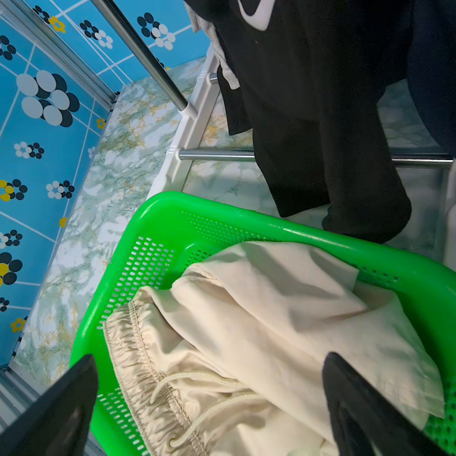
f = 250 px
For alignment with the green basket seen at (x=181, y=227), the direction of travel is left.
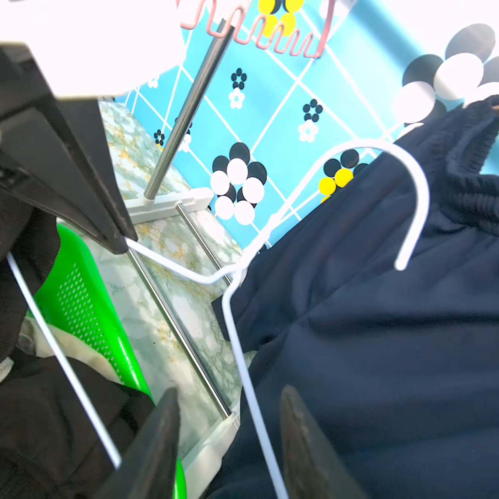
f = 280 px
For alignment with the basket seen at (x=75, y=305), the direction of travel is left.
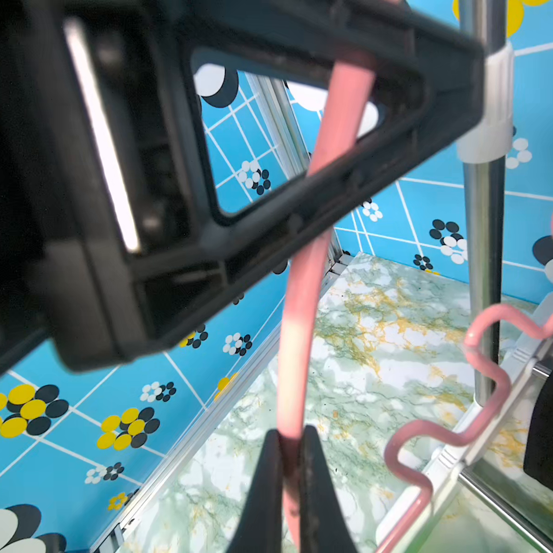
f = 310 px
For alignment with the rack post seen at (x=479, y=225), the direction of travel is right.
